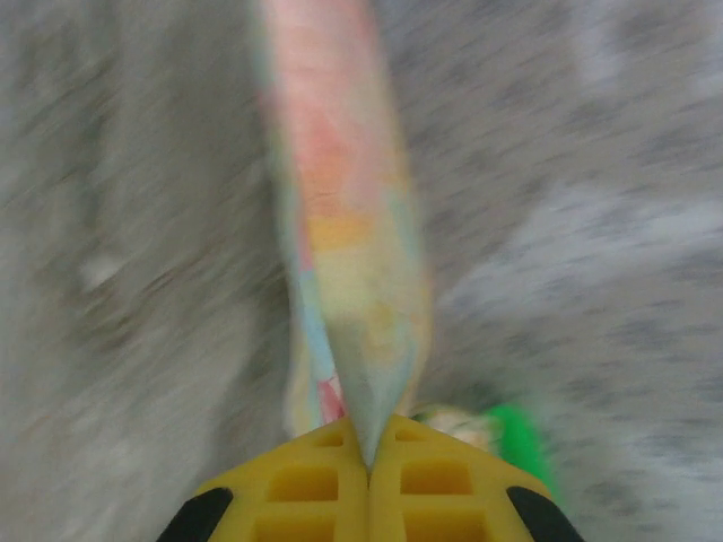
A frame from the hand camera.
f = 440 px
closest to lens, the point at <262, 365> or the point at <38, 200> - The point at <38, 200>.
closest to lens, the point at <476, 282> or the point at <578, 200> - The point at <578, 200>.
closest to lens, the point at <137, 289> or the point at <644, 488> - The point at <137, 289>.
